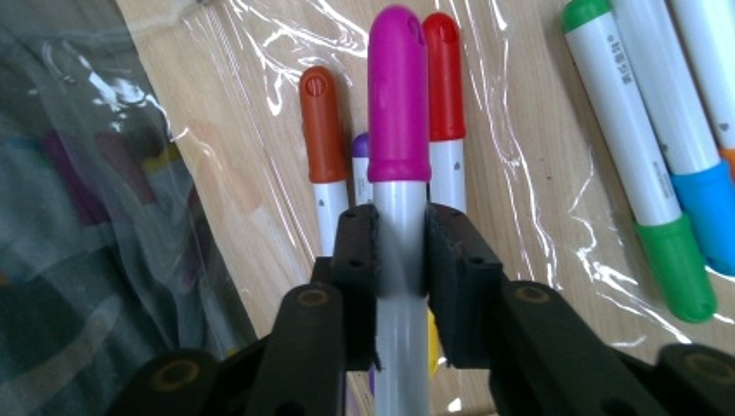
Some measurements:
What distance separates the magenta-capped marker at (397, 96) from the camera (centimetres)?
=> 9.7 cm
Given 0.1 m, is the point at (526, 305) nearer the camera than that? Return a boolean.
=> true
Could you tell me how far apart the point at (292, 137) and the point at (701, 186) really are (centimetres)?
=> 16.1 cm
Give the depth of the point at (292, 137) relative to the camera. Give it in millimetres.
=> 172 mm
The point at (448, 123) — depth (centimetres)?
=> 14.4 cm
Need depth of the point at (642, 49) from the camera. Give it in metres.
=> 0.131 m
